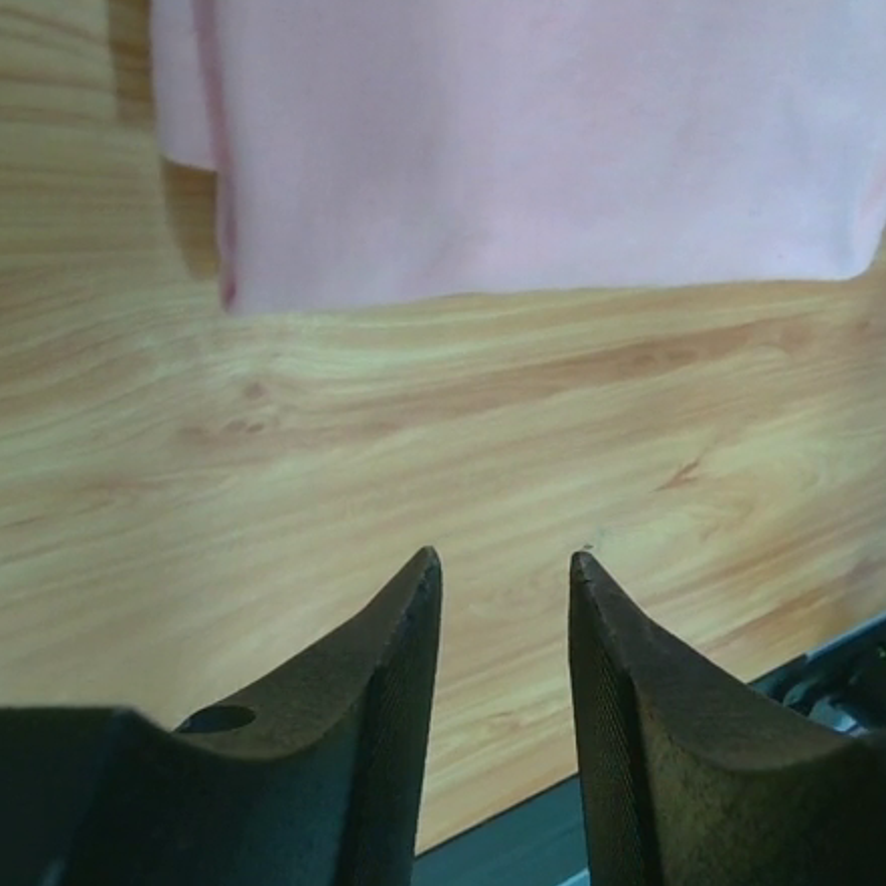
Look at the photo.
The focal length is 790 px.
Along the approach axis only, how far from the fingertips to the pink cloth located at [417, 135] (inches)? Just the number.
3.5
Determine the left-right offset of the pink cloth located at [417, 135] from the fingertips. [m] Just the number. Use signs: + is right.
-0.020
